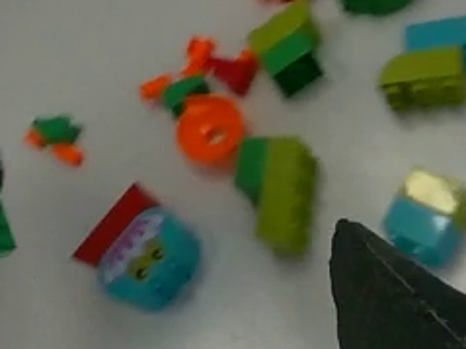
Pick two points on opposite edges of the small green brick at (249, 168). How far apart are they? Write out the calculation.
True size ≈ 3.6 cm
Opposite edges: (245, 194), (255, 137)
Size in pixels = √((255 - 245)² + (194 - 137)²) = 58 px
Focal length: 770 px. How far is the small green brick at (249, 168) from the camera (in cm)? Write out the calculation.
Distance = focal length · true size / size in pixels = 770 · 3.6 / 58 = 47.8 cm
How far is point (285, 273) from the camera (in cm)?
45.4
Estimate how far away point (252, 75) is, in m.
0.522
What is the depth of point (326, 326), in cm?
42.9
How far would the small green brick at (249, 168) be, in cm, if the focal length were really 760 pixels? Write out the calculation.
Distance = focal length · true size / size in pixels = 760 · 3.6 / 58 = 47.2 cm
